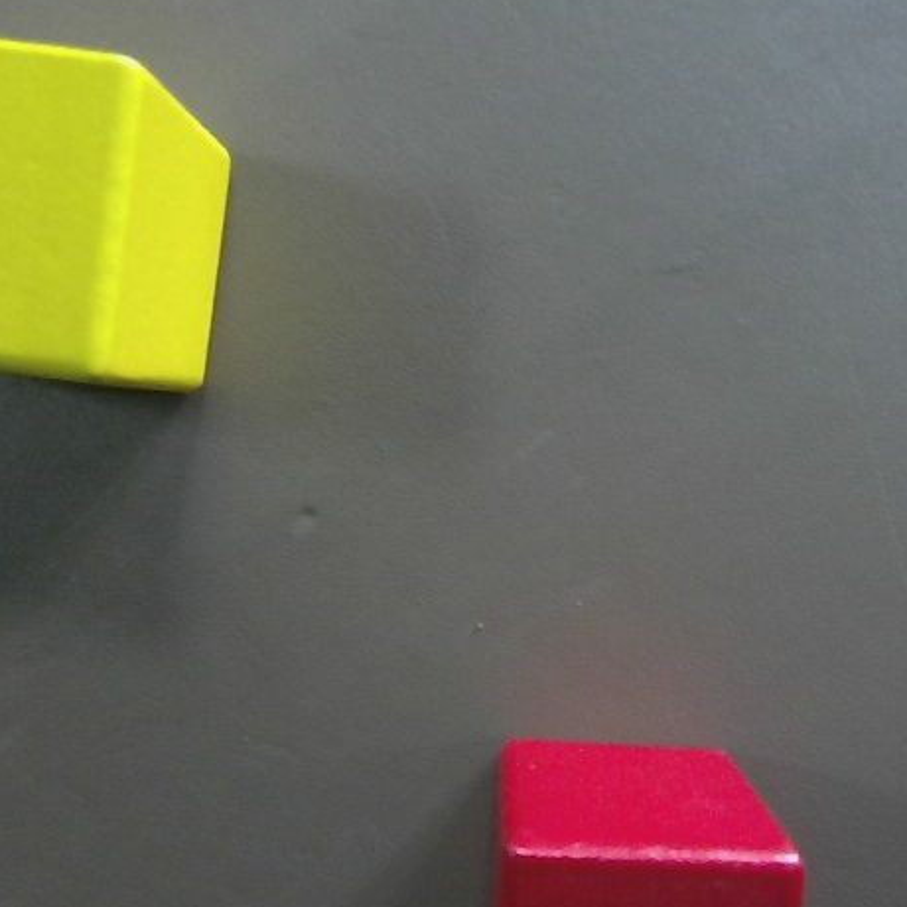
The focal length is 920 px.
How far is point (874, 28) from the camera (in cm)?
19.6
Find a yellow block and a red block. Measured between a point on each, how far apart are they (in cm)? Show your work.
Yellow block: at (52, 211), depth ~ 13.9 cm
Red block: at (647, 833), depth ~ 15.3 cm
Difference in the image plane ~ 13.6 cm
Depth difference = 15.3 - 13.9 = 1.4 cm
Straight-line distance = sqrt(difference in the image plane**2 + depth difference**2) = sqrt(13.6**2 + 1.4**2) = 13.7 cm
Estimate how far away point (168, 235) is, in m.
0.158
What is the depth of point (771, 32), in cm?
19.5
